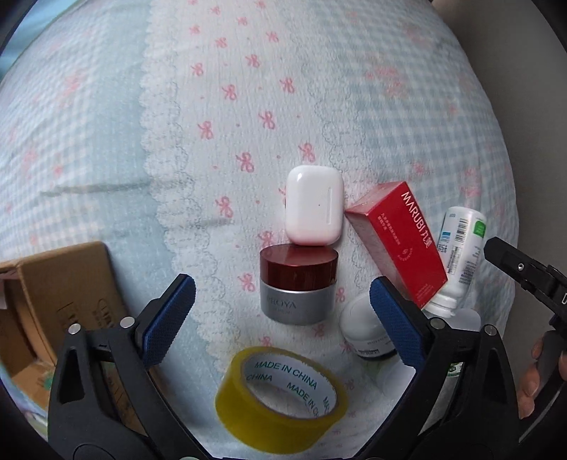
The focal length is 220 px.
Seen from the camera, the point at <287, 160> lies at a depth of 0.161 m.
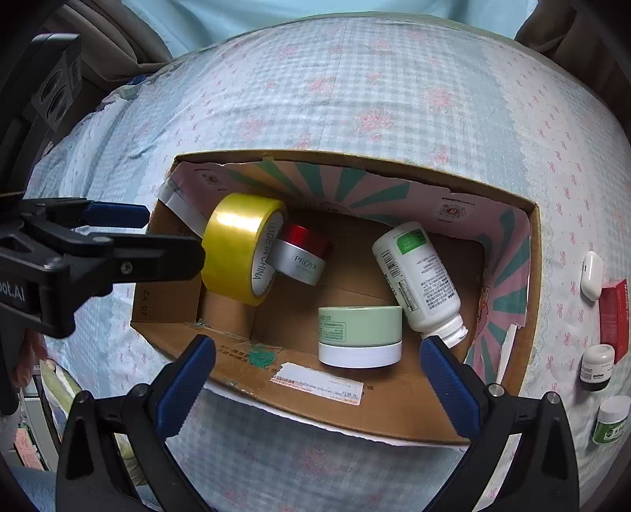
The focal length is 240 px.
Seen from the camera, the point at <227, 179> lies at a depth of 0.208 m.
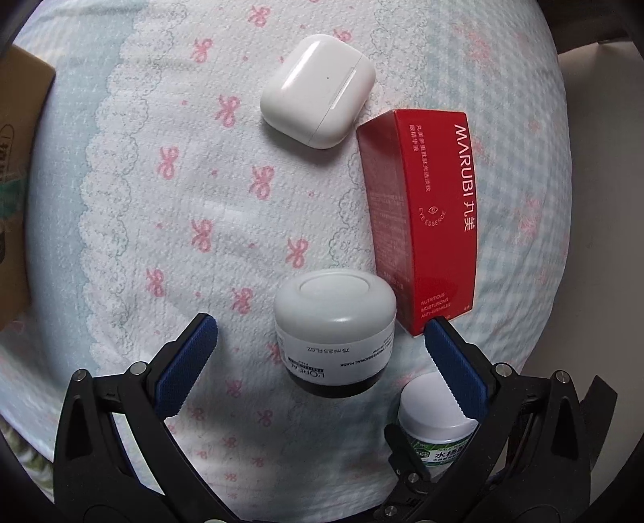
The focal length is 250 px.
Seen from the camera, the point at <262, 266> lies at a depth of 0.119 m.
